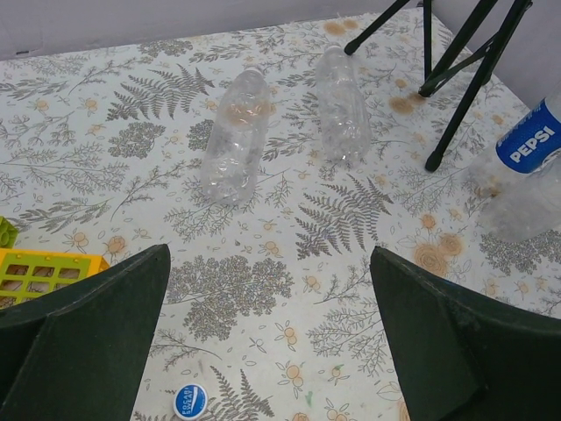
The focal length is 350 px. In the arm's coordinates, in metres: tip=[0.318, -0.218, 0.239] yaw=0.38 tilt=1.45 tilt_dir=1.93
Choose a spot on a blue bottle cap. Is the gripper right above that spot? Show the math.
Blue bottle cap: pixel (191, 398)
Going straight down, the gripper lands at: (230, 351)
Gap right in the image ≈ -0.032 m
Gap up in the image ≈ -0.041 m
Image right, in the arm's axes = (cos(yaw), sin(yaw)) = (cos(0.38), sin(0.38)) = (0.929, 0.371)
Image up, in the arm's axes = (-sin(yaw), cos(yaw)) = (-0.371, 0.929)
Move = gap right × image right + gap up × image up = -0.032 × (0.929, 0.371) + (-0.041) × (-0.371, 0.929) = (-0.015, -0.050) m
New position = tip + move = (0.318, -0.218) + (-0.015, -0.050) = (0.303, -0.268) m
Distance to move = √((-0.015)² + (-0.050)²) = 0.052 m
Lined up (within 0.02 m)? 0.052 ≥ 0.02, so no
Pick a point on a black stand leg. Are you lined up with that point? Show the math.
Black stand leg: pixel (495, 50)
Going straight down, the gripper lands at: (230, 351)
Gap right in the image ≈ 0.266 m
Gap up in the image ≈ 0.303 m
Image right, in the arm's axes = (cos(yaw), sin(yaw)) = (cos(0.38), sin(0.38)) = (0.929, 0.371)
Image up, in the arm's axes = (-sin(yaw), cos(yaw)) = (-0.371, 0.929)
Move = gap right × image right + gap up × image up = 0.266 × (0.929, 0.371) + 0.303 × (-0.371, 0.929) = (0.135, 0.380) m
New position = tip + move = (0.318, -0.218) + (0.135, 0.380) = (0.453, 0.162) m
Distance to move = √(0.135² + 0.380²) = 0.403 m
Lined up (within 0.02 m)? 0.403 ≥ 0.02, so no
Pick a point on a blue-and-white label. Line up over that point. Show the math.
Blue-and-white label: pixel (535, 138)
Going straight down, the gripper lands at: (230, 351)
Gap right in the image ≈ 0.316 m
Gap up in the image ≈ 0.215 m
Image right, in the arm's axes = (cos(yaw), sin(yaw)) = (cos(0.38), sin(0.38)) = (0.929, 0.371)
Image up, in the arm's axes = (-sin(yaw), cos(yaw)) = (-0.371, 0.929)
Move = gap right × image right + gap up × image up = 0.316 × (0.929, 0.371) + 0.215 × (-0.371, 0.929) = (0.214, 0.317) m
New position = tip + move = (0.318, -0.218) + (0.214, 0.317) = (0.532, 0.099) m
Distance to move = √(0.214² + 0.317²) = 0.382 m
Lined up before moving (within 0.02 m)? 0.382 ≥ 0.02, so no
